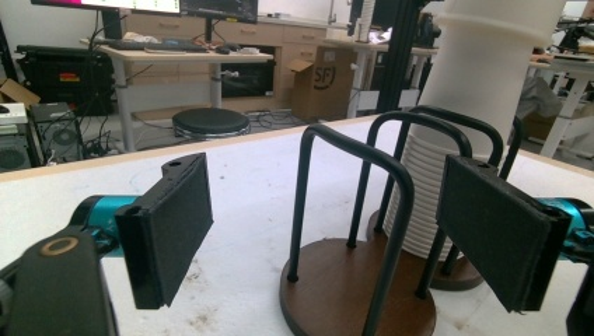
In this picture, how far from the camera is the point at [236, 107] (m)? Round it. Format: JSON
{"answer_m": 2.79}
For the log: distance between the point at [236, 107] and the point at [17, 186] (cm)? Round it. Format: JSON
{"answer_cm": 256}
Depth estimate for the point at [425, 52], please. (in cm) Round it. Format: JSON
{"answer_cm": 264}
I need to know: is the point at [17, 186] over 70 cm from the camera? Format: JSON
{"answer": false}
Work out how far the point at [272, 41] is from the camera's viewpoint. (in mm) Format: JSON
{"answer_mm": 2774}
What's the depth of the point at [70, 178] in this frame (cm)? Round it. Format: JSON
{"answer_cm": 33}
